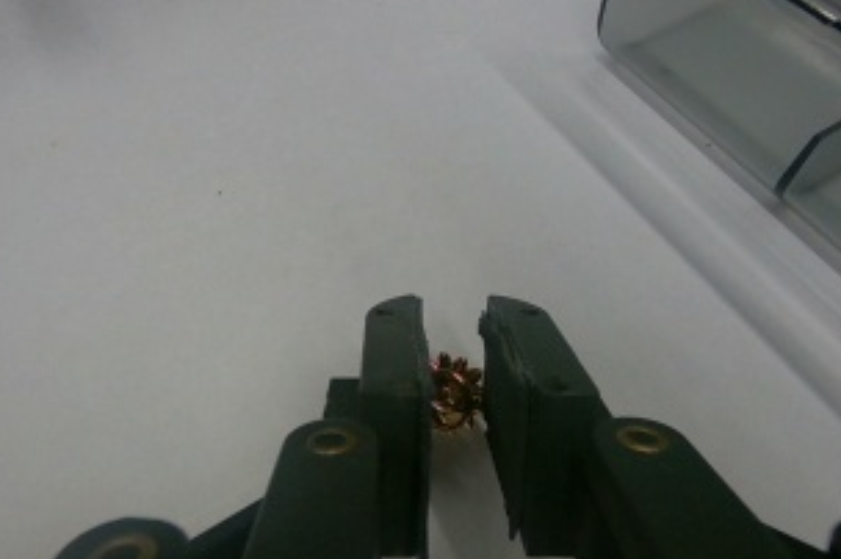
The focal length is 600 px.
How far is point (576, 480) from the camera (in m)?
0.074
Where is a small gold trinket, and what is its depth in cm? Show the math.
Pixel: (455, 377)
Edge pixels: (455, 360), (460, 426)
Span in pixels = √((460 - 455)² + (426 - 360)²) = 66 px
Actual span ≈ 1.1 cm
Depth = focal length × actual span / span in pixels = 600 × 1.1 / 66 = 10.0 cm
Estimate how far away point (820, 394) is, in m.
0.116
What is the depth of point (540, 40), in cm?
16.8
